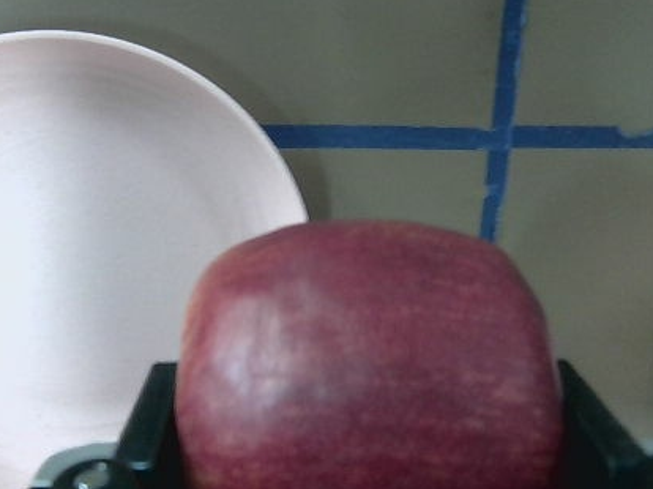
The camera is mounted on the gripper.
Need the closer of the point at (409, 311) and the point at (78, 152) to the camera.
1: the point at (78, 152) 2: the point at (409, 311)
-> 2
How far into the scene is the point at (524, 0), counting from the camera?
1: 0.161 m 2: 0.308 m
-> 2
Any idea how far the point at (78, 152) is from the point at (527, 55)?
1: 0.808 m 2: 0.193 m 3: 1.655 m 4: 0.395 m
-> 2
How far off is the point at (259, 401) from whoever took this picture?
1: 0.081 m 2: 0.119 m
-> 2
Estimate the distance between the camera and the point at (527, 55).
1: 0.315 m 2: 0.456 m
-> 1
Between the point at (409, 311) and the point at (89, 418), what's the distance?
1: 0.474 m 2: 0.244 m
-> 2
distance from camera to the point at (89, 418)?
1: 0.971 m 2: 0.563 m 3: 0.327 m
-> 3
